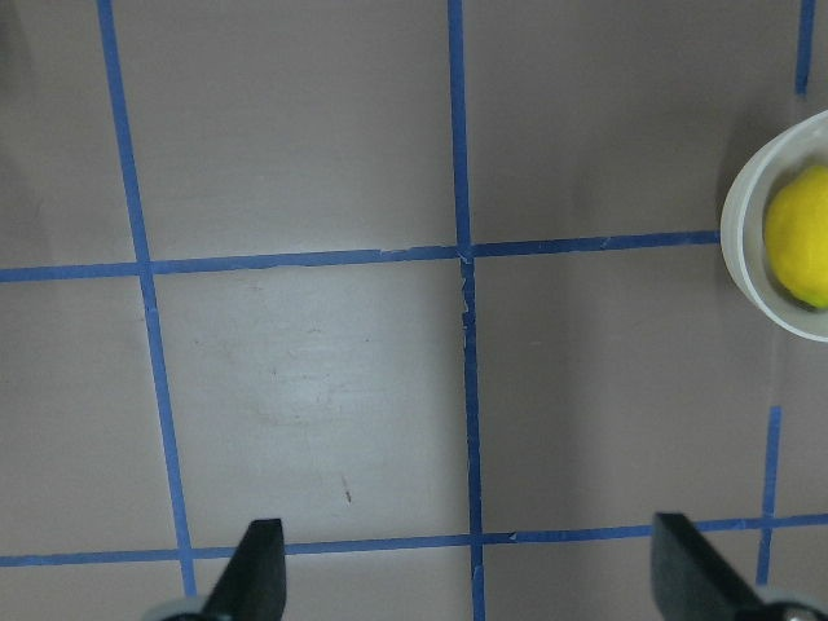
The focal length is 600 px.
Prompt: If I'm the end effector, what's the offset to the lemon seen at (797,212) from my fingertips (inches)? Number only. Use signs: + is right and down and forward.
Response: [9.3, -3.8, 9.8]

